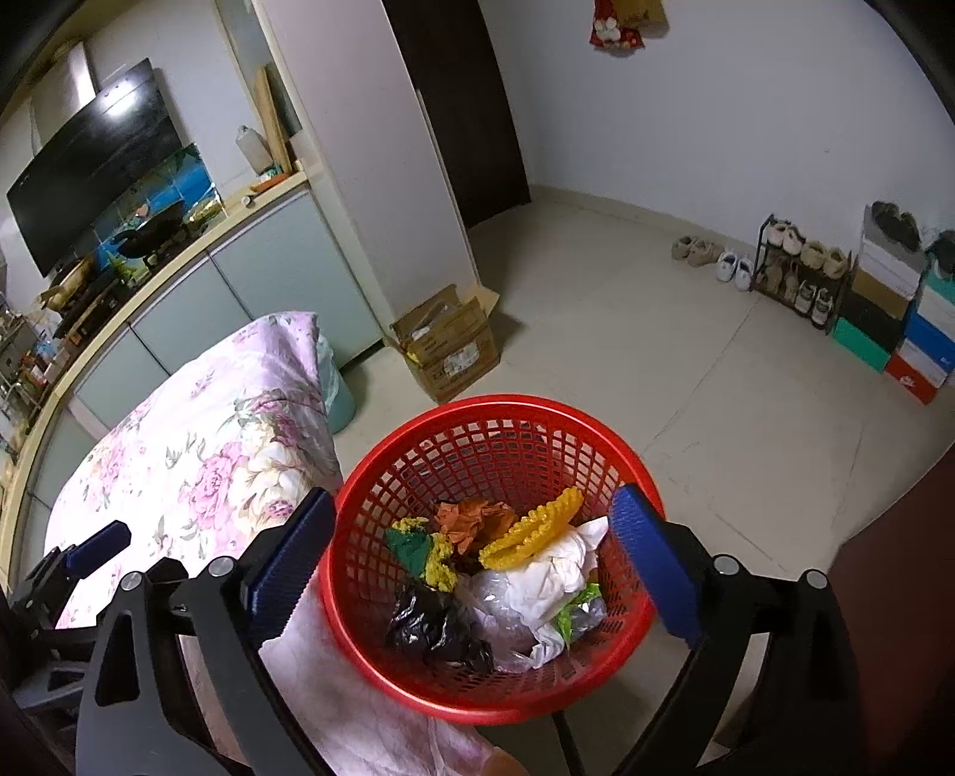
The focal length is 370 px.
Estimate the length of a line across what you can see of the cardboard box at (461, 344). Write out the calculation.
Real size ≈ 29.7 cm
Edges: (429, 299), (483, 374)
Apparent size = sqrt((483 - 429)^2 + (374 - 299)^2) = 92 px
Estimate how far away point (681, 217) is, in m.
1.46
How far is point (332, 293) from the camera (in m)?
1.20
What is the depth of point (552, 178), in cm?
197.2
